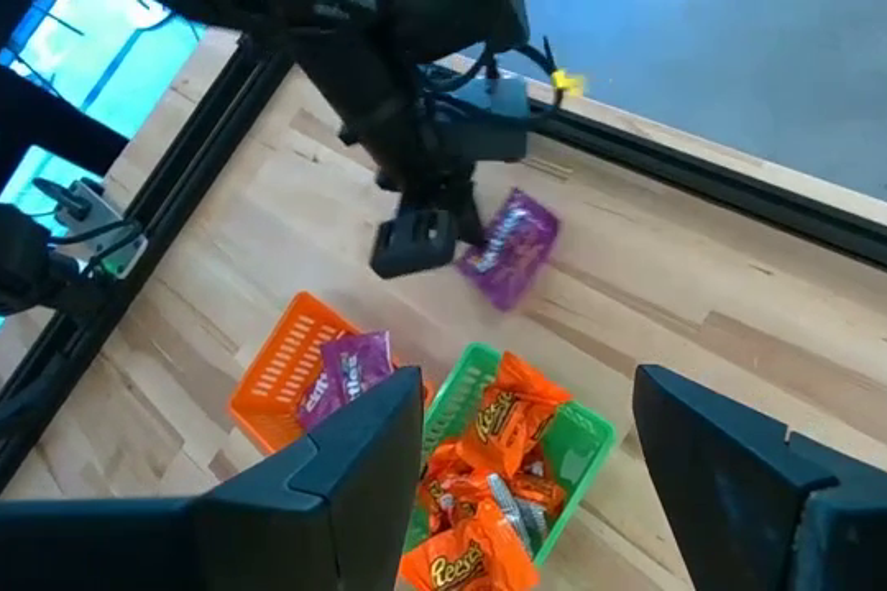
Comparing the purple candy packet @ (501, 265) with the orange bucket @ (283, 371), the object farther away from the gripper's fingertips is the orange bucket.
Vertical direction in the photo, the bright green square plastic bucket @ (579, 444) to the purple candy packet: up.
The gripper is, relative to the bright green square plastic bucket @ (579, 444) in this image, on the left.
